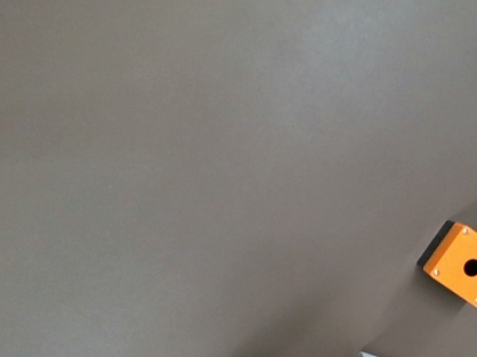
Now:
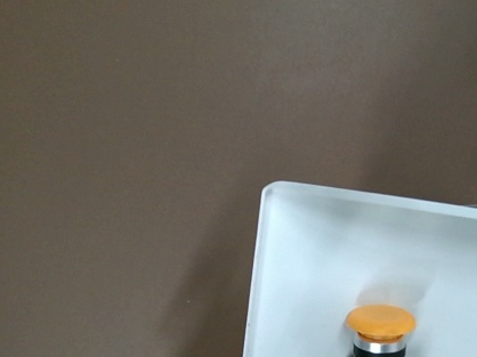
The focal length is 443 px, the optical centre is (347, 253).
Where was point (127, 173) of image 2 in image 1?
[99, 275]
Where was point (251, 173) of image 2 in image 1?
[202, 295]
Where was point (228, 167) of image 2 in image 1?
[184, 286]
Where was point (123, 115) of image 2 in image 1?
[106, 231]
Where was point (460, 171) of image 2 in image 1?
[370, 324]
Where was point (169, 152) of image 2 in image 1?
[138, 266]
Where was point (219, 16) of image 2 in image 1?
[200, 171]
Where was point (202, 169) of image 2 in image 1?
[162, 284]
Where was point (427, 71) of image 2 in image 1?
[359, 244]
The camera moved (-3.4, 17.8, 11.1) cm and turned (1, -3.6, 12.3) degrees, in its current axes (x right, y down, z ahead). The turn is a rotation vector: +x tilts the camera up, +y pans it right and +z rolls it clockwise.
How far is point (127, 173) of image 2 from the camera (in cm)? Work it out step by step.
Match in image 1: (99, 275)
Lens distortion: small
Without the rotation = (99, 275) rotated by (-1, 3.6, -12.3) degrees = (144, 330)
Disparity in y = 330 − 173 = 157 px
Pixels from centre = 330 − 253 = 77 px
Depth = (focal length × move down − pixels from centre × move ahead) / disparity = (443 × 17.8 − 77 × 11.1) / 157 = (7885.4 − 854.7) / 157 = 7030.7 / 157 = 44.8 cm
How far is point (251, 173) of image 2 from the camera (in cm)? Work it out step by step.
Match in image 1: (202, 295)
Lens distortion: small
Without the rotation = (202, 295) rotated by (-1, 3.6, -12.3) degrees = (245, 329)
Disparity in y = 329 − 173 = 156 px
Pixels from centre = 329 − 253 = 76 px
Depth = (focal length × move down − pixels from centre × move ahead) / disparity = (443 × 17.8 − 76 × 11.1) / 156 = (7885.4 − 843.6) / 156 = 7041.8 / 156 = 45.1 cm
